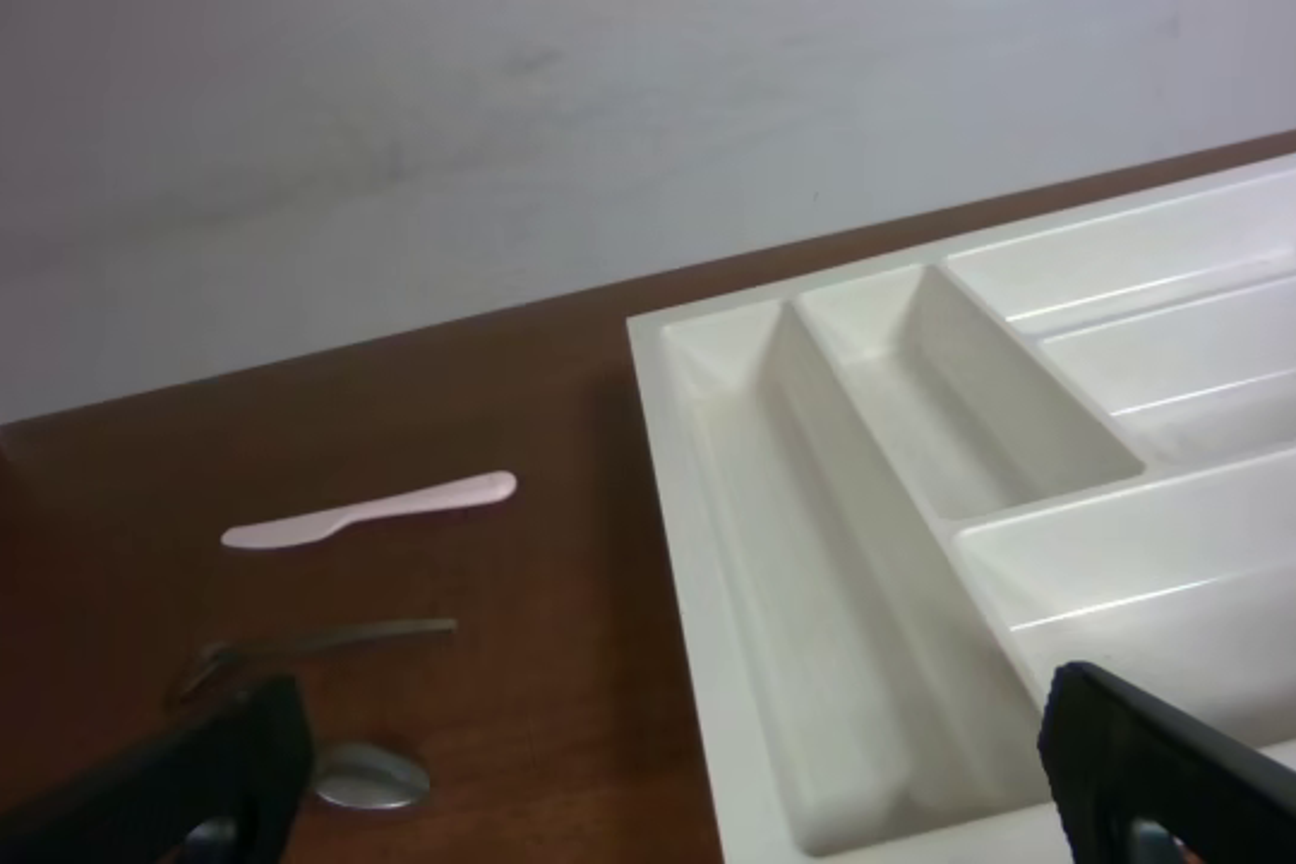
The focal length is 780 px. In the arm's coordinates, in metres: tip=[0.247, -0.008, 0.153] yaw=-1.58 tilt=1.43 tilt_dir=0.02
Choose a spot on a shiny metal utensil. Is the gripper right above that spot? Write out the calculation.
Shiny metal utensil: at (373, 778)
Spot straight below the gripper: below the picture
Gap right in the picture: about -0.145 m
Gap up in the picture: about 0.100 m
Picture right, in the arm's axes = (cos(yaw), sin(yaw)) = (cos(-1.58), sin(-1.58)) = (-0.009, -1.000)
Picture up, in the arm's axes = (-sin(yaw), cos(yaw)) = (1.000, -0.009)
Move = gap right * picture right + gap up * picture up = -0.145 * (-0.009, -1.000) + 0.100 * (1.000, -0.009) = (0.101, 0.144) m
Target = tip + move = (0.247, -0.008) + (0.101, 0.144) = (0.348, 0.136) m
Distance to move = sqrt(0.101^2 + 0.144^2) = 0.176 m
Lined up (within 0.02 m)? 0.176 >= 0.02, so no
